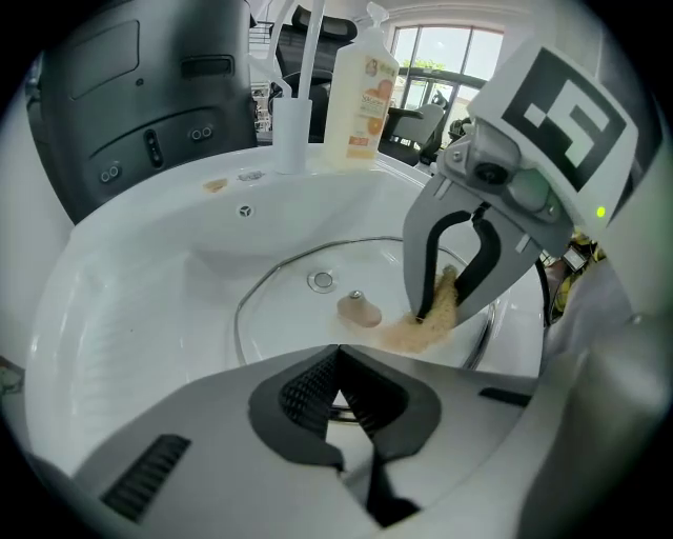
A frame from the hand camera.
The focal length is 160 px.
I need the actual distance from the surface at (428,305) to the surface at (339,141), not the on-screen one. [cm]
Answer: 28.9 centimetres.
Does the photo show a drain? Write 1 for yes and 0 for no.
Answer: 1
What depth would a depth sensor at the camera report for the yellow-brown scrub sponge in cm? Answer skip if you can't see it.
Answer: 10.0 centimetres.
